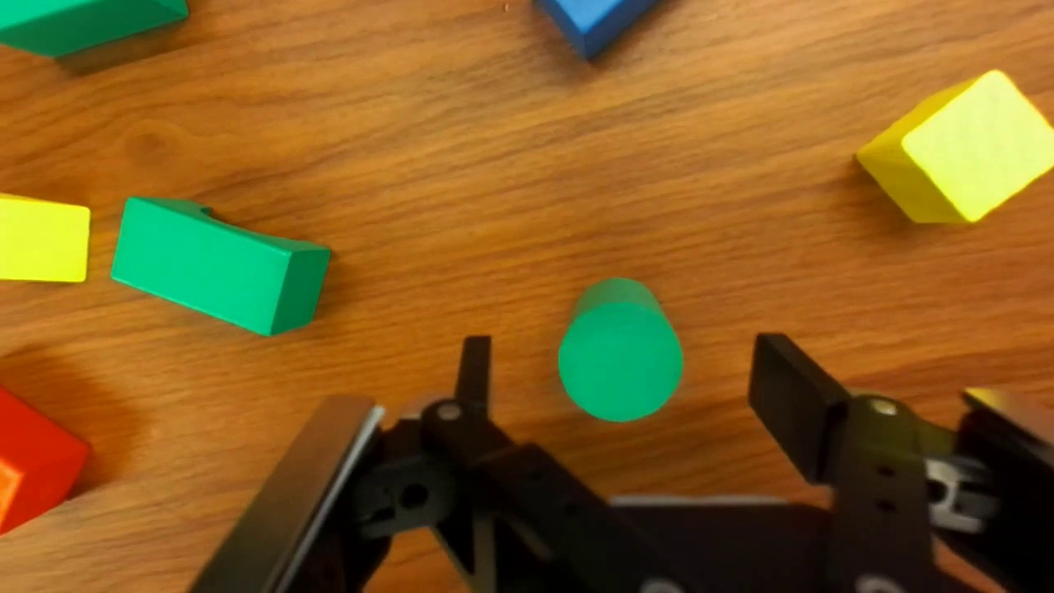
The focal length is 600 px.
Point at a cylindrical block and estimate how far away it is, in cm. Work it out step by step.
Position in the image: (622, 358)
Endpoints: (562, 383), (670, 323)
Apparent size = sqrt((670 - 562)**2 + (383 - 323)**2) = 124 px
Physical size ~ 3.1 cm
Depth = focal length * physical size / apparent size = 600 * 3.1 / 124 = 15.0 cm
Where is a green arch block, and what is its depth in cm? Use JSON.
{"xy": [218, 263], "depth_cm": 19.3}
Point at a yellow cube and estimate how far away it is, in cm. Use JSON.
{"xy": [980, 148], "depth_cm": 15.8}
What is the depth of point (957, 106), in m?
0.16
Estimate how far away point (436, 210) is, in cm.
21.3
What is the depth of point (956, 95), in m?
0.16
